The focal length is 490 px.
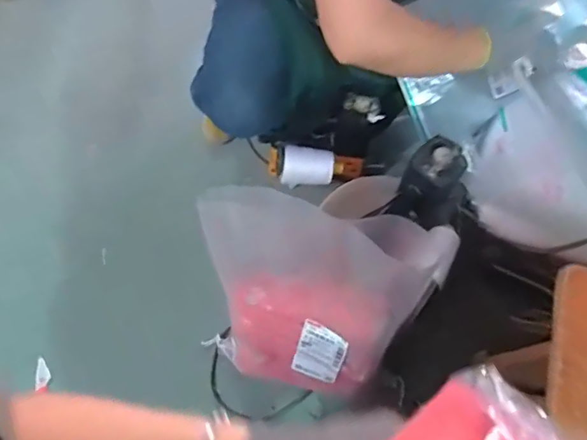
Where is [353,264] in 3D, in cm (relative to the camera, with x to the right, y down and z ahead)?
(7.9, 5.8, 64.6)

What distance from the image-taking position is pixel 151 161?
4.071 ft

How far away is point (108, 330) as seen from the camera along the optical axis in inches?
53.11

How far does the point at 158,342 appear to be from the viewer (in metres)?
1.390

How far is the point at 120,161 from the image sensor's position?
1218mm

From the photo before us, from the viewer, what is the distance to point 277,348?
825 mm

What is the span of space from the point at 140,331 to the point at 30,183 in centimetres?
49.2

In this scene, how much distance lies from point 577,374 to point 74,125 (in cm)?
114.2

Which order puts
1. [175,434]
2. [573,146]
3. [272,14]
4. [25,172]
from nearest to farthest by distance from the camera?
[175,434], [573,146], [272,14], [25,172]

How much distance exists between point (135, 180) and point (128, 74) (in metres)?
0.262

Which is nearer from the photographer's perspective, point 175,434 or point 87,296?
point 175,434

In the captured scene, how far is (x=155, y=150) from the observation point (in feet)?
4.022

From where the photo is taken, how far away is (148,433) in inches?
12.50

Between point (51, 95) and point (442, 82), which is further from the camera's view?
point (51, 95)

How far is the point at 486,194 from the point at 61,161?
96.7 cm

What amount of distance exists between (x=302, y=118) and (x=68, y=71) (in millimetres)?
671

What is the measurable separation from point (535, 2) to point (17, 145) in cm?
112.7

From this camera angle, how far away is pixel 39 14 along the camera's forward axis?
127.5 centimetres

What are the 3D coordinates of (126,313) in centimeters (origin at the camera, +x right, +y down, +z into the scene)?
(-46.3, 25.9, 135.8)

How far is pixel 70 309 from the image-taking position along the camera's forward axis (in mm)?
1305

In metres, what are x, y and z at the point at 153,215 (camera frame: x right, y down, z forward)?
(-0.374, -0.013, 1.310)

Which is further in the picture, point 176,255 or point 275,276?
point 176,255

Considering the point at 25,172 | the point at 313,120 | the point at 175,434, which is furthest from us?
the point at 25,172
